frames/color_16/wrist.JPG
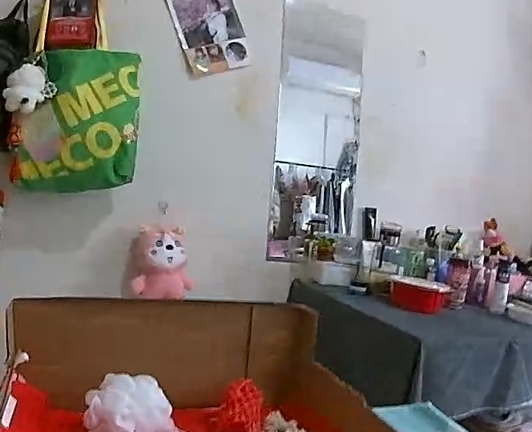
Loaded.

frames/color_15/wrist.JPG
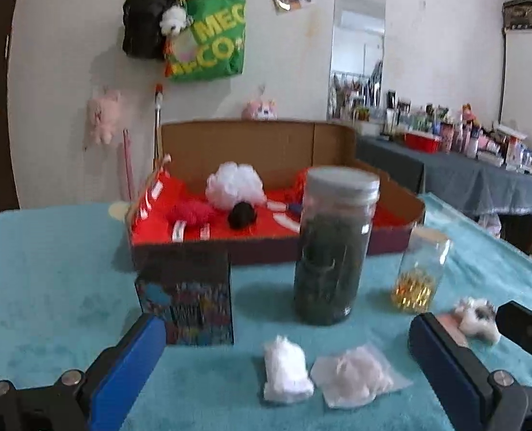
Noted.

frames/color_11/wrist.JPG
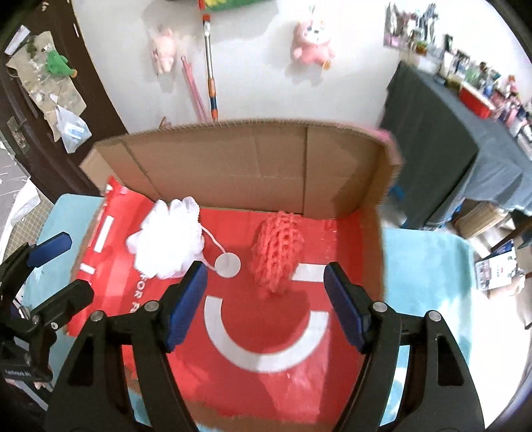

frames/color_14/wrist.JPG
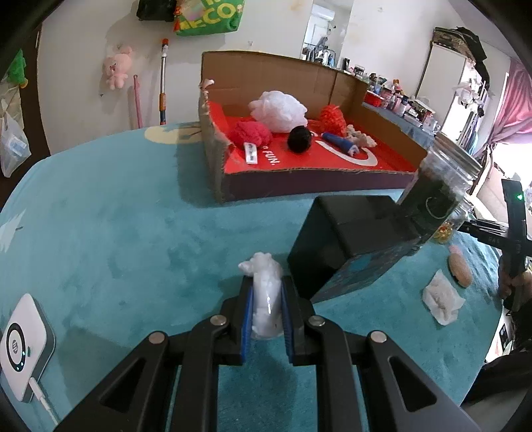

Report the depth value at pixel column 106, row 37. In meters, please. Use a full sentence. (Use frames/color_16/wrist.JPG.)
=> The depth at pixel column 106, row 37 is 1.26 m.
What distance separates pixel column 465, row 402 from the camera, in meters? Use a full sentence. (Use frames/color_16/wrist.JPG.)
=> The distance between the lens and pixel column 465, row 402 is 1.01 m.
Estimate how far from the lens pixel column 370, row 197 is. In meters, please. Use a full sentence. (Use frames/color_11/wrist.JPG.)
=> The z-distance from the camera to pixel column 370, row 197 is 0.19 m.
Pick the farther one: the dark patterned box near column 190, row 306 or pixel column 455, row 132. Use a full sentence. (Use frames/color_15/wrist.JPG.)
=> Between the dark patterned box near column 190, row 306 and pixel column 455, row 132, the more distant from the lens is pixel column 455, row 132.
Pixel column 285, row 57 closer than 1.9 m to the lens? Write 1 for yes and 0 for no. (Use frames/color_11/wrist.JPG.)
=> 1
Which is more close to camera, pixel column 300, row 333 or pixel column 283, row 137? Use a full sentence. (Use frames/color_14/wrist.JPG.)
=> Weighing pixel column 300, row 333 against pixel column 283, row 137 for camera distance, the nearer is pixel column 300, row 333.
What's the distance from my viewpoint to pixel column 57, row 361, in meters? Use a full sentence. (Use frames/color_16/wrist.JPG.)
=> The depth at pixel column 57, row 361 is 0.51 m.
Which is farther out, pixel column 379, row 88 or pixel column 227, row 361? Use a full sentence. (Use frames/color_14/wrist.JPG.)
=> When pixel column 379, row 88 and pixel column 227, row 361 are compared by camera distance, the farther is pixel column 379, row 88.
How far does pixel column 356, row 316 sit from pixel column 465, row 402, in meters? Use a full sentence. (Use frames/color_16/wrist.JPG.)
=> Measured in 3D, the distance from pixel column 465, row 402 to pixel column 356, row 316 is 0.34 m.
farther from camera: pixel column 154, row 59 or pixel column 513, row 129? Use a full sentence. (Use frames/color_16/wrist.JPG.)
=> Between pixel column 154, row 59 and pixel column 513, row 129, the one lying at greater depth is pixel column 513, row 129.
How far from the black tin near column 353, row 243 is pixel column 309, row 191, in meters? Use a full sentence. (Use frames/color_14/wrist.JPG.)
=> As the crow flies, pixel column 309, row 191 to the black tin near column 353, row 243 is 0.14 m.
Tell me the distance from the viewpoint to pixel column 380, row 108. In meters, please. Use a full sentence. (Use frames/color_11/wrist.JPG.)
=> Pixel column 380, row 108 lies at roughly 0.89 m from the camera.
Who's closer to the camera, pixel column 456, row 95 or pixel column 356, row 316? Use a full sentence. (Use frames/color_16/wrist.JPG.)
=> Of pixel column 456, row 95 and pixel column 356, row 316, the one in front from the camera's view is pixel column 356, row 316.
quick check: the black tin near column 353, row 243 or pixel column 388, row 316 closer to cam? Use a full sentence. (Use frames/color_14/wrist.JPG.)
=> Of the black tin near column 353, row 243 and pixel column 388, row 316, the lower depth value goes to the black tin near column 353, row 243.
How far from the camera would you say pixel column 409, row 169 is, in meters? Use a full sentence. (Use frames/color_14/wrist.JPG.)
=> Looking through the camera, pixel column 409, row 169 is about 0.31 m away.
